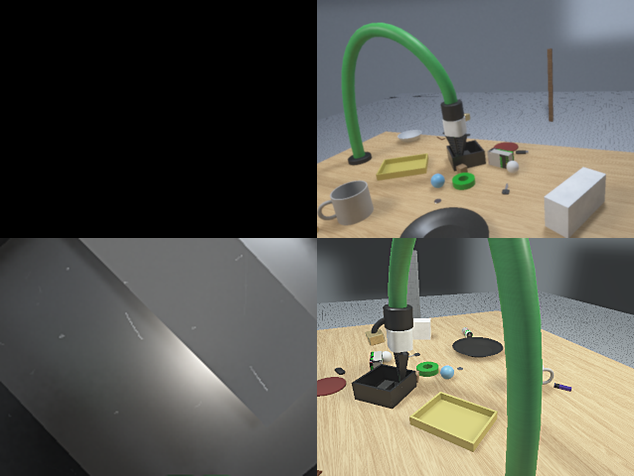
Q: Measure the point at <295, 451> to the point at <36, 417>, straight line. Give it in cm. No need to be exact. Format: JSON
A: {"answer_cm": 8}
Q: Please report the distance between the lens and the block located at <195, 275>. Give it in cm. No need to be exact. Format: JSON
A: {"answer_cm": 13}
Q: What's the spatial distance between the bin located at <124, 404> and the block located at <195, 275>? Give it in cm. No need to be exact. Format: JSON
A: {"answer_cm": 4}
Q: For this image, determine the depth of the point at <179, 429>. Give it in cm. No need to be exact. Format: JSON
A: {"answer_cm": 15}
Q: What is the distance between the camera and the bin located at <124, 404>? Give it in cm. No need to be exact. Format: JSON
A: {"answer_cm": 15}
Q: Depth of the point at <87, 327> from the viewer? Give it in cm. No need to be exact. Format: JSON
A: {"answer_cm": 15}
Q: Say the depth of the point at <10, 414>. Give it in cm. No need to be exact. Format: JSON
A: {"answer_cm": 14}
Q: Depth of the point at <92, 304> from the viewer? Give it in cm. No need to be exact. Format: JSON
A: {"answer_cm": 15}
